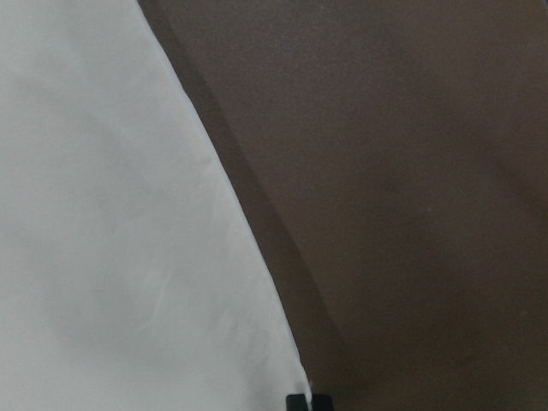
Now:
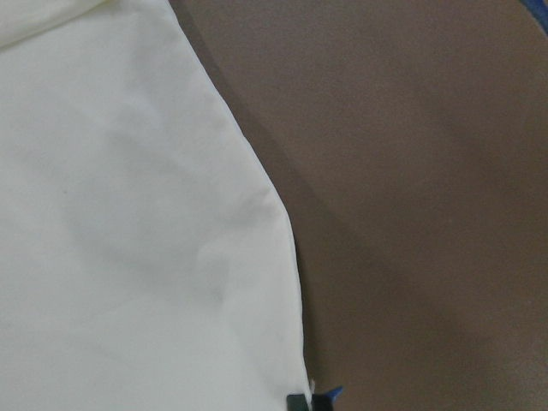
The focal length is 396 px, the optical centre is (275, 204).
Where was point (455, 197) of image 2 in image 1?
[439, 179]
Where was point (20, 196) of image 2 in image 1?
out of view
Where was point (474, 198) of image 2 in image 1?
[461, 181]
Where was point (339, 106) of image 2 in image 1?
[305, 69]
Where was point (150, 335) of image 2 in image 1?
[54, 342]
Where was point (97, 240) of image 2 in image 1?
out of view
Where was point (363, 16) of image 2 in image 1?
out of view
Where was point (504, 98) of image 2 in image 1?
[496, 66]
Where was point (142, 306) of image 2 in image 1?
[47, 304]
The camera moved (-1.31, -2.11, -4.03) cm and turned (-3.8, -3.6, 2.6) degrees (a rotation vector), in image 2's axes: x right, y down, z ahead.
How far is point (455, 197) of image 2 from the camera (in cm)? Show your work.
In image 1: (439, 179)
Lens distortion: small
With the camera's turn undone = (439, 179) rotated by (3.8, 3.6, -2.6) degrees = (468, 143)
Parallax in y = 143 - 197 = -54 px
Pixels from centre = 143 - 204 = -61 px
Depth = (focal length * move down - pixels from centre * move ahead) / parallax = (396 * (-2.11) - (-61) * (-4.03)) / (-54) = (-835.56 - 245.83) / (-54) = -1081.39 / (-54) = 20.0 cm
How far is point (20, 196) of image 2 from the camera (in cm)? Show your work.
In image 1: out of view, so can't triangulate
Estimated depth: about 24.7 cm
